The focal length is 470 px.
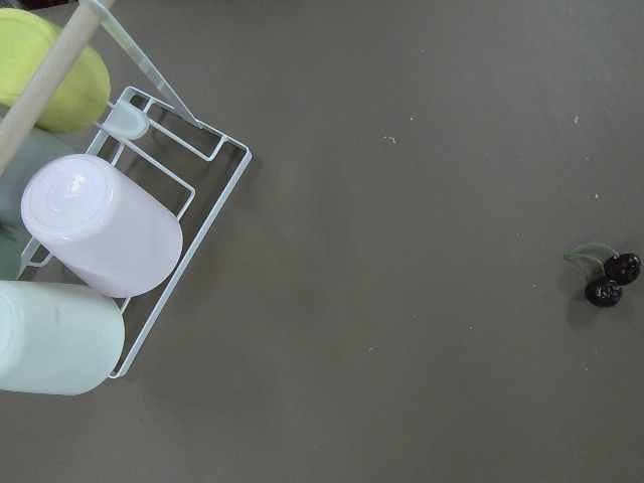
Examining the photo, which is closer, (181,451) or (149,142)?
(181,451)

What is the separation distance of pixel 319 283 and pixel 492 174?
0.180 meters

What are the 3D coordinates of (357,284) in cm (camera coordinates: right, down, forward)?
(3.0, 3.5, 40.3)

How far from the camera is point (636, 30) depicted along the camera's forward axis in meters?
0.429

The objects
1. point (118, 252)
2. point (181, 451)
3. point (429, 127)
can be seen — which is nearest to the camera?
point (118, 252)

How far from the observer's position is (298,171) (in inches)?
16.59

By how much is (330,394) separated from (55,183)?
0.257 meters

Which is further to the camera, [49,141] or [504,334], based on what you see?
[504,334]

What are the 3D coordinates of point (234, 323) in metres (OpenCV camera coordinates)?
(-0.075, 0.068, 0.403)

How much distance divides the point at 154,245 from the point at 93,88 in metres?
0.130

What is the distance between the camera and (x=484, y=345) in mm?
391

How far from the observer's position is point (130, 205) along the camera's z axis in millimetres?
275

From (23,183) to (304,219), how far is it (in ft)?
0.691

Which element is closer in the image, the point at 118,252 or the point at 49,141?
the point at 118,252

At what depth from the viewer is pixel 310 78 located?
1.426 feet

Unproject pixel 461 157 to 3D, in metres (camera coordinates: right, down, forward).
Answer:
(0.124, -0.077, 0.417)

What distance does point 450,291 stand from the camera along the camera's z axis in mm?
399

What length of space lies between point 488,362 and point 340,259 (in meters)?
0.150

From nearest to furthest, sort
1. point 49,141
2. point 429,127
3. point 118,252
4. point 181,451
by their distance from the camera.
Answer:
point 118,252, point 49,141, point 181,451, point 429,127

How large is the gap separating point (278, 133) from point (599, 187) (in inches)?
11.31

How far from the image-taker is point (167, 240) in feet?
1.033

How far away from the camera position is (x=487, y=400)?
0.384 meters

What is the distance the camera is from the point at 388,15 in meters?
0.441
